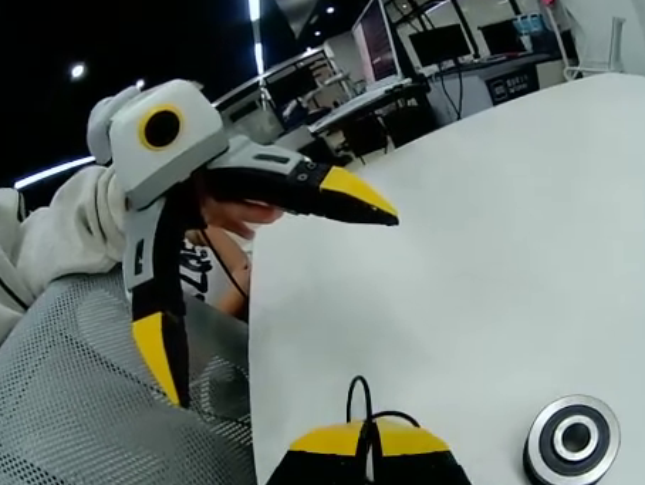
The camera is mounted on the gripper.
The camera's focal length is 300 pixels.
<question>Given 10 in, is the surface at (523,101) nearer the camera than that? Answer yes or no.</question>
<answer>no</answer>
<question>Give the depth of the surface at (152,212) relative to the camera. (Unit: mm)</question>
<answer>171</answer>
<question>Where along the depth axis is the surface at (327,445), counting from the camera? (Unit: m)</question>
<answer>0.075</answer>
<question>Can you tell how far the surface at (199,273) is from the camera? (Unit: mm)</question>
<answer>694</answer>
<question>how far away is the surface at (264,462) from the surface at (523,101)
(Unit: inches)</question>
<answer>29.9</answer>
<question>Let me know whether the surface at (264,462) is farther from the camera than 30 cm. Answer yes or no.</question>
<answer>no</answer>
